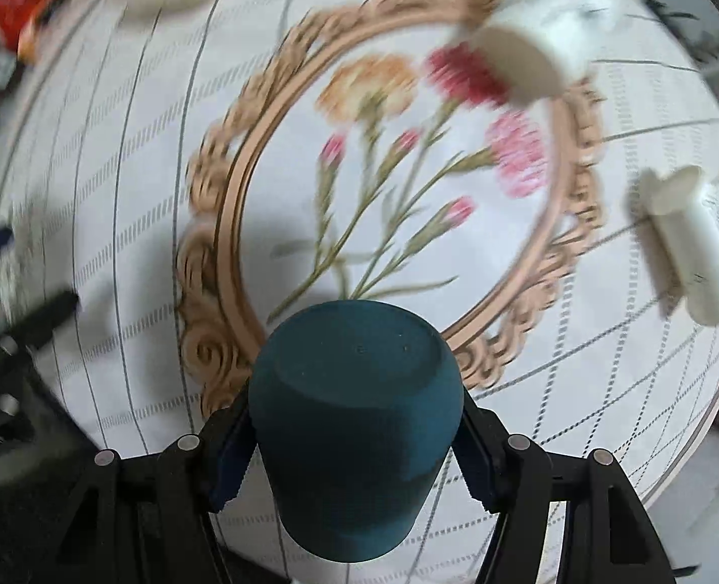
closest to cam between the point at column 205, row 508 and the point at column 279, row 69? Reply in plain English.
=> The point at column 205, row 508 is closest.
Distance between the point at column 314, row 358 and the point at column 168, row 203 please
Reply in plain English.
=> Roughly 13.4 cm in a straight line.
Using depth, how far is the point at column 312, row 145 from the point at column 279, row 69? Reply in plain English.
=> 5.3 cm or so.
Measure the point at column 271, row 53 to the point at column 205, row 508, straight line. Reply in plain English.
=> 20.2 cm or so.
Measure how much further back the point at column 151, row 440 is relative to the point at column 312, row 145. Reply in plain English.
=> The gap is 3.5 cm.
